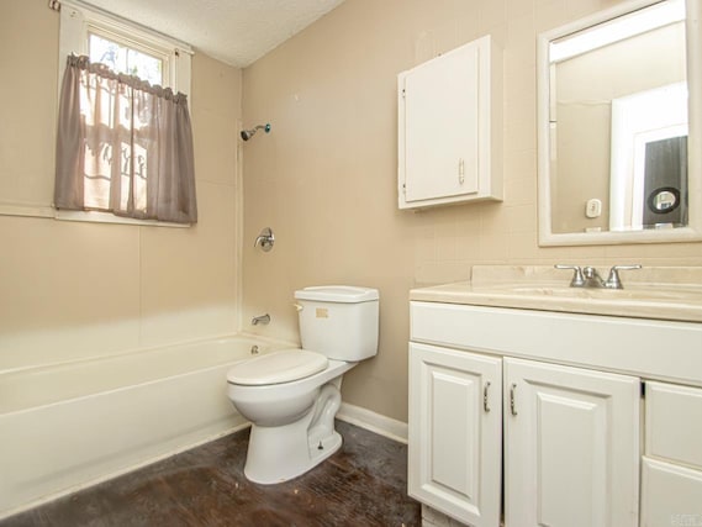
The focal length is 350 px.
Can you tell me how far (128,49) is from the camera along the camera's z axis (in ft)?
7.00

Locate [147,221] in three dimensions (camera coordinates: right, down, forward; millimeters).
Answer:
(-1310, -270, 2182)

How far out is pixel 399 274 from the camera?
5.89 ft

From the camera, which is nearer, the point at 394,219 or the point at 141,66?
the point at 394,219

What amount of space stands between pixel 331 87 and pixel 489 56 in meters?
1.01

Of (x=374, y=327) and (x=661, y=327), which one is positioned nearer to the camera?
(x=661, y=327)

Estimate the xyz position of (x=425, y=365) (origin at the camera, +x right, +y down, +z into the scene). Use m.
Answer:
(0.24, 0.34, 1.16)

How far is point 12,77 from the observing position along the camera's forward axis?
1.70m

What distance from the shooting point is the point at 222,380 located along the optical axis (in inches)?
72.6

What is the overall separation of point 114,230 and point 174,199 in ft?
1.32

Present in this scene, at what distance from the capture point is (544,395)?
94cm

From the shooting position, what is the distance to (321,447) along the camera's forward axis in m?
1.65

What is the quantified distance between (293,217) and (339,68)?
3.08ft

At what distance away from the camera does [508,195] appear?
1.46 meters

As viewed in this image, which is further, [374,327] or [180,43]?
[180,43]

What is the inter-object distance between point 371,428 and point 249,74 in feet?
8.56

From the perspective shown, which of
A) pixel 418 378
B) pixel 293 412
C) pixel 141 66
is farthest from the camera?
pixel 141 66

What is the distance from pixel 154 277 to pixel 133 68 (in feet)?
4.35

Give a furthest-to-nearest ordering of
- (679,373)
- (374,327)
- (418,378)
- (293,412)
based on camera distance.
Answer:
(374,327)
(293,412)
(418,378)
(679,373)

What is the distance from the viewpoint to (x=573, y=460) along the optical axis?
2.92 ft

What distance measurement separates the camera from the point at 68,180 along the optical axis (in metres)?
1.81

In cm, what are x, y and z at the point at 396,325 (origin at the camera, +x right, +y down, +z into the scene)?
(23, 32, 180)

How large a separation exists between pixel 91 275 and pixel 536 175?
2334 millimetres
